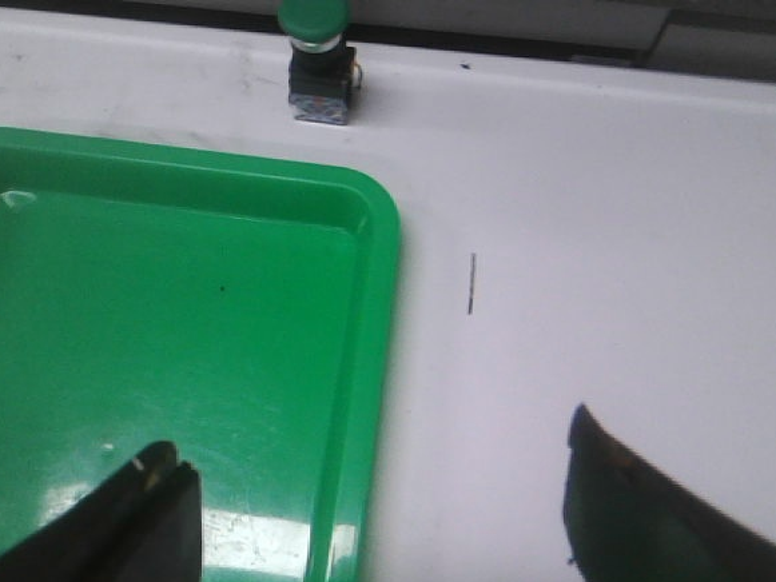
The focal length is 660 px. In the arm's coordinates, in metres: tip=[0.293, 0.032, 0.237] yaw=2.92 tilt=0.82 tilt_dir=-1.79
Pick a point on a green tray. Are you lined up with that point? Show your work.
Green tray: at (142, 294)
Spot straight below the gripper: (388, 579)
Gap right in the picture ≈ -0.129 m
Gap up in the picture ≈ 0.145 m
Picture right, in the arm's axes = (cos(yaw), sin(yaw)) = (cos(2.92), sin(2.92)) = (-0.976, 0.220)
Picture up, in the arm's axes = (-sin(yaw), cos(yaw)) = (-0.220, -0.976)
Move = gap right * picture right + gap up * picture up = -0.129 * (-0.976, 0.220) + 0.145 * (-0.220, -0.976) = (0.094, -0.170) m
Goal = tip + move = (0.293, 0.032) + (0.094, -0.170) = (0.387, -0.138) m
Distance to move = sqrt(0.094^2 + (-0.170)^2) = 0.194 m
Lined up (within 0.02 m)? 0.194 >= 0.02, so no
